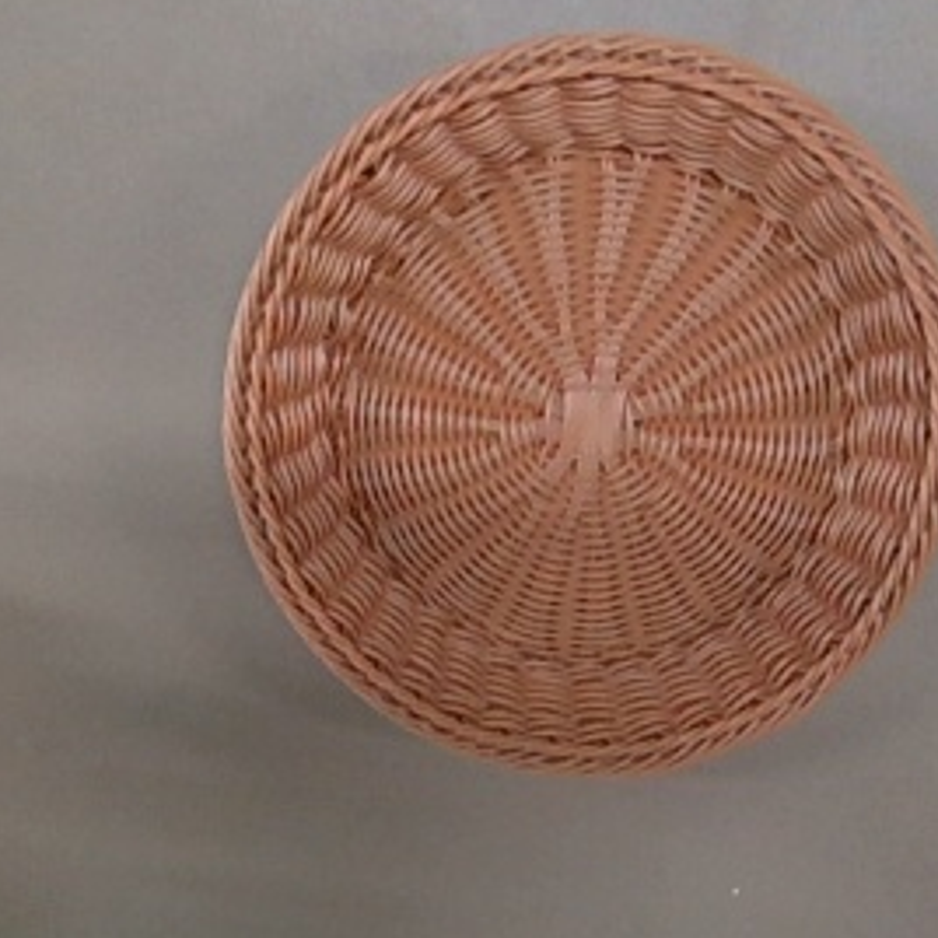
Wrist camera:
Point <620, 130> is 24 millimeters above the table.
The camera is 589 millimeters above the table.
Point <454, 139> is 35 millimeters above the table.
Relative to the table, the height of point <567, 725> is 43 millimeters.
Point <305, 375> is 27 millimeters above the table.
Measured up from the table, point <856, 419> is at 16 millimeters.
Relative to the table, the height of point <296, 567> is 50 millimeters.
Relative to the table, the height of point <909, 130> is 0 millimeters.
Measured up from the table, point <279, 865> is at 0 millimeters.
